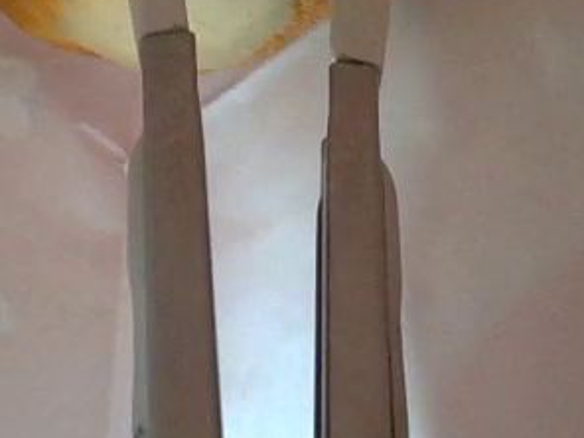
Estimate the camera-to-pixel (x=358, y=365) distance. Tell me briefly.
It's roughly 3.5 inches from the lens.
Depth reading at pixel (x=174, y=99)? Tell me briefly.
Around 4.0 inches.
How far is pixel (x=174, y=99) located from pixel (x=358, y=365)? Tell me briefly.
About 1.6 inches apart.
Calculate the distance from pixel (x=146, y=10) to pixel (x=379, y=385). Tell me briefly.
Roughly 2.4 inches.
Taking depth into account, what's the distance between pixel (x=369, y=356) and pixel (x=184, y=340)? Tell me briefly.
Straight line: 0.8 inches.
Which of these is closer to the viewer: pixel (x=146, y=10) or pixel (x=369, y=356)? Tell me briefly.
The nearer one is pixel (x=369, y=356).
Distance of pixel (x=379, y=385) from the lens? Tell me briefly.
About 3.4 inches from the camera.
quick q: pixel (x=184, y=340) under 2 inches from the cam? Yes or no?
No
